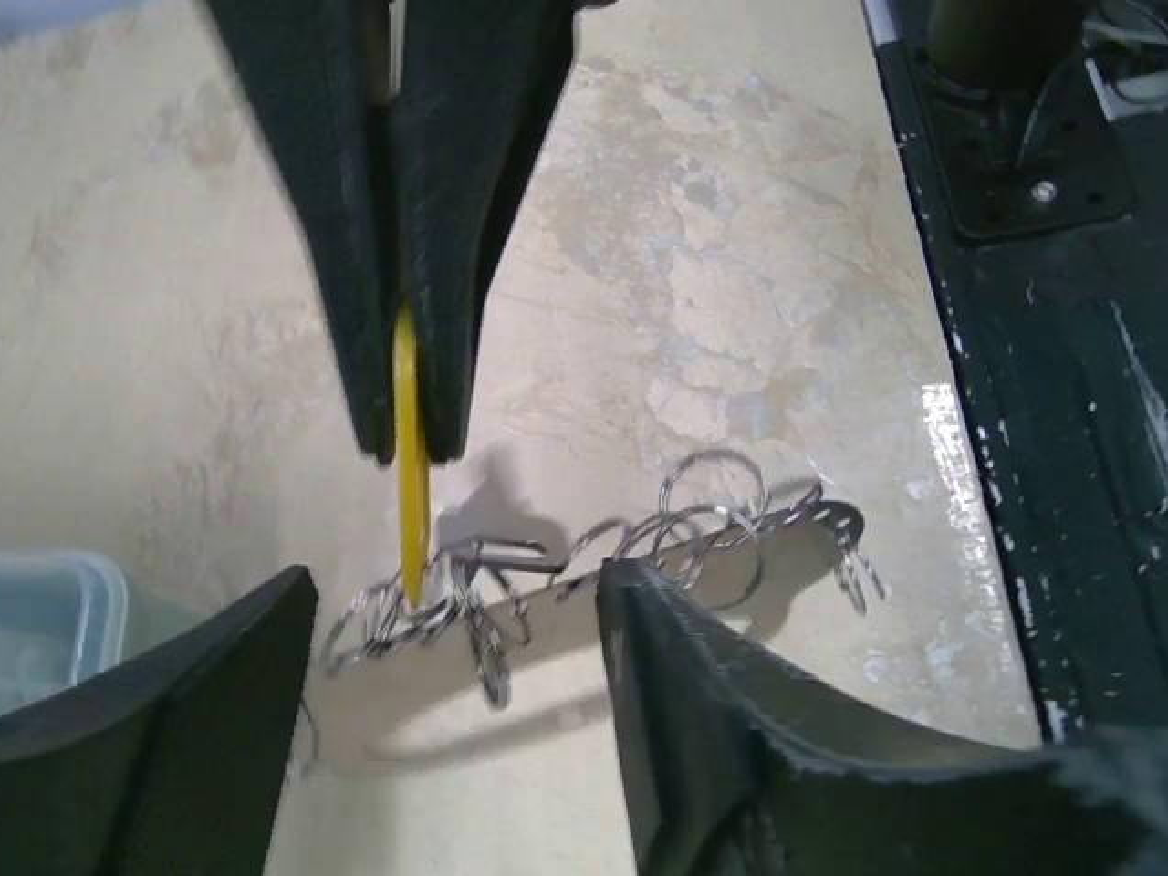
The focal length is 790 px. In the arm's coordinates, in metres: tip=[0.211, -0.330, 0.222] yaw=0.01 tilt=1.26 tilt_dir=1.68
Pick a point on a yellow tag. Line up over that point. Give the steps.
Yellow tag: pixel (404, 342)
Spot straight below the gripper: (468, 573)
Offset right in the image ≈ 0.006 m, ignoring height (the point only appears left of the landing spot because of the viewpoint)
Offset up in the image ≈ 0.021 m
Image right, in the arm's axes = (cos(yaw), sin(yaw)) = (cos(0.01), sin(0.01)) = (1.000, 0.010)
Image up, in the arm's axes = (-sin(yaw), cos(yaw)) = (-0.010, 1.000)
Move = offset right × image right + offset up × image up = 0.006 × (1.000, 0.010) + 0.021 × (-0.010, 1.000) = (0.006, 0.021) m
Goal = tip + move = (0.211, -0.330) + (0.006, 0.021) = (0.217, -0.309) m
Length of the move = √(0.006² + 0.021²) = 0.022 m
Already lined up (within 0.02 m)? 0.022 ≥ 0.02, so no
